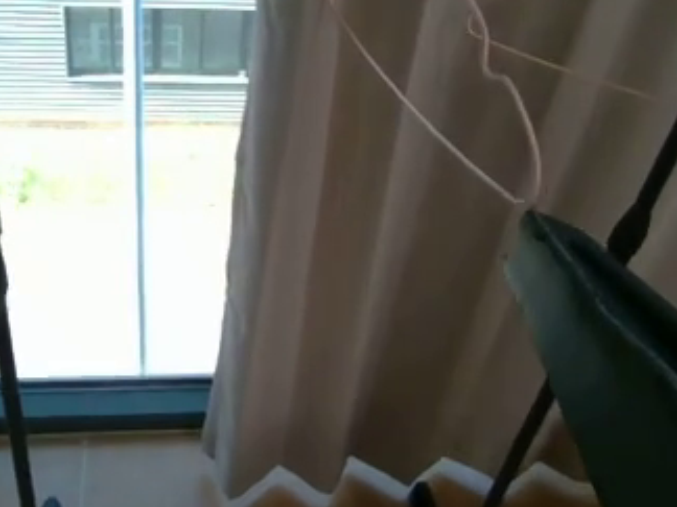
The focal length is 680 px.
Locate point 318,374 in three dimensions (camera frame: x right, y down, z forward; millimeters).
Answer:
(-42, 227, 1287)

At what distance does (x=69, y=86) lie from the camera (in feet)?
3.59

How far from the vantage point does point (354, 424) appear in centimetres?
138.6

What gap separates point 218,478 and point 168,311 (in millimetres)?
372

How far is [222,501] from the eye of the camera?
4.552 ft

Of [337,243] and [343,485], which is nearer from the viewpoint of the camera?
[337,243]

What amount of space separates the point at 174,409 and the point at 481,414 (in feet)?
2.17

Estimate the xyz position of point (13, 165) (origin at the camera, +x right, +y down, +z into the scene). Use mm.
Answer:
(-591, -163, 1161)

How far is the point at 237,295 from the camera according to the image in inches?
45.93

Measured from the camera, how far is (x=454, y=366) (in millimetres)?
1346

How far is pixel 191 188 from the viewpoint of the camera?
4.150 ft

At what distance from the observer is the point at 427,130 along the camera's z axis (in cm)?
99.7

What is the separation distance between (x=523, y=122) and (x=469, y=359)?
0.49 m

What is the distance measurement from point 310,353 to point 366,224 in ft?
0.96

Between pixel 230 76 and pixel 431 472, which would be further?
pixel 431 472

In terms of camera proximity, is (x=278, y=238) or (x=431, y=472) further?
(x=431, y=472)

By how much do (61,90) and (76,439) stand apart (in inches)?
30.41

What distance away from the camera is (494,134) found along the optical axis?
3.370ft

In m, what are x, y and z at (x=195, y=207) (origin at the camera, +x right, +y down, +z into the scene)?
(-0.279, -0.090, 1.294)

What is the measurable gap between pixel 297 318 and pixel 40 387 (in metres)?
0.73

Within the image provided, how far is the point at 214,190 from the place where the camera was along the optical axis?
128.1 centimetres
